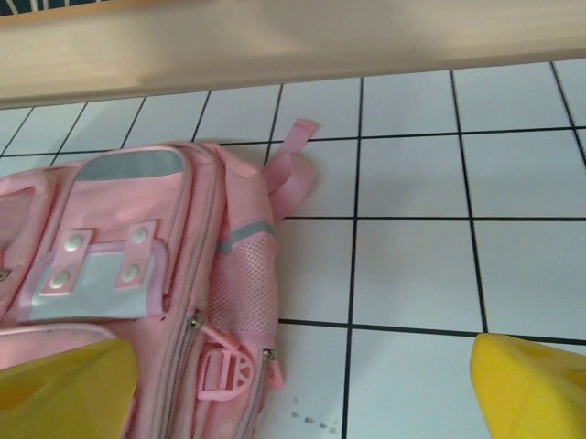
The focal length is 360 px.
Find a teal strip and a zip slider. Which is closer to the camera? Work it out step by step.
Teal strip: pixel (241, 233), depth: about 28.9 cm
Zip slider: pixel (226, 340), depth: about 24.8 cm
Comparison: 24.8 < 28.9
Answer: zip slider
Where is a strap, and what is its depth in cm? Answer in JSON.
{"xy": [287, 174], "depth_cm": 36.2}
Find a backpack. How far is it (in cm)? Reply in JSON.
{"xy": [143, 246], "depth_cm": 28.9}
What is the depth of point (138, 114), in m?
0.488
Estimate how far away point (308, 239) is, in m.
0.337
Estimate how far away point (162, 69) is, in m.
0.498
